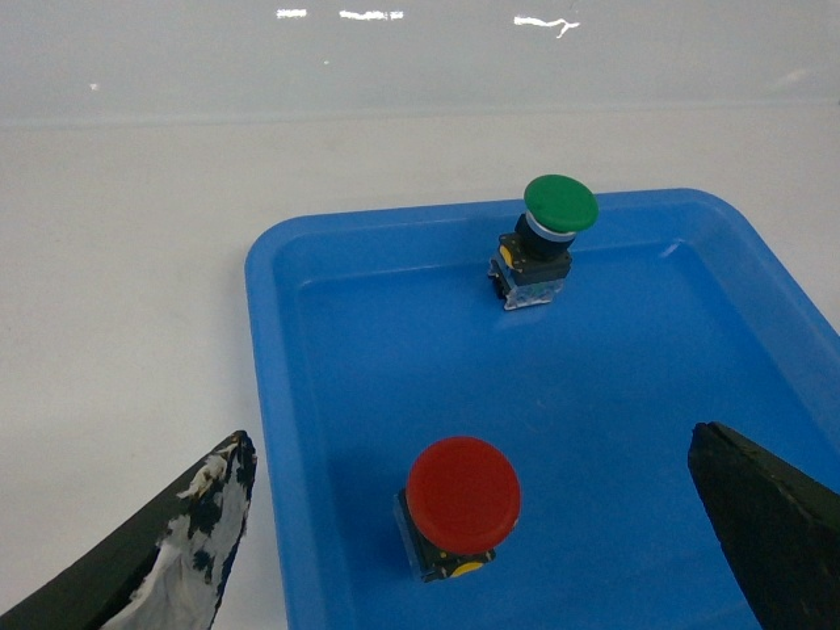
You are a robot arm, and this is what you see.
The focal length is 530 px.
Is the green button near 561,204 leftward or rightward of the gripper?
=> right
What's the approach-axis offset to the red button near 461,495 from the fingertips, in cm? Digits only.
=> 4.9
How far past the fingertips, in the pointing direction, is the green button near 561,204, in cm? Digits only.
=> 18.9
